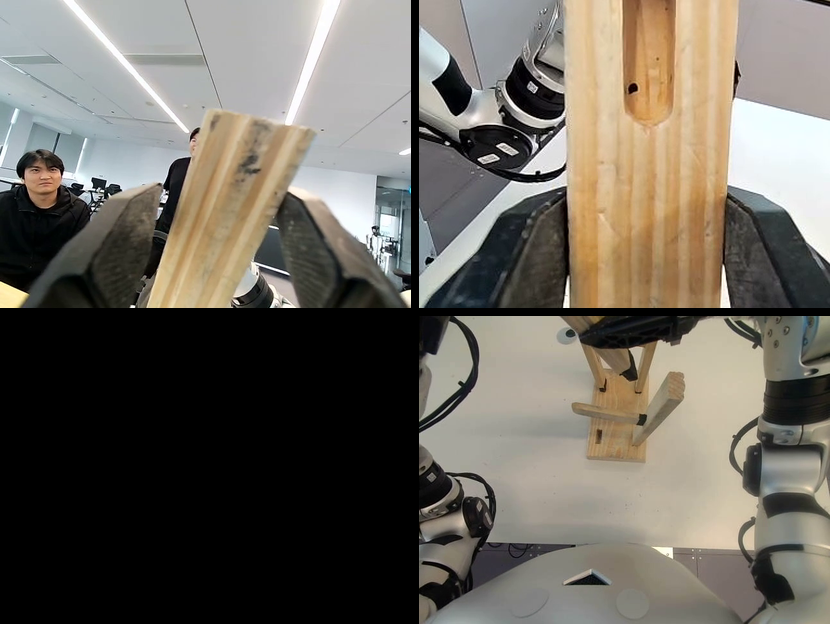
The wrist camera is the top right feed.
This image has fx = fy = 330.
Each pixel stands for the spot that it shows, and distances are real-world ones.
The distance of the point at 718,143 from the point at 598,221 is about 3.6 cm.
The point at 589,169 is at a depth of 8.1 cm.
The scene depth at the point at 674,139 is 8.1 cm.
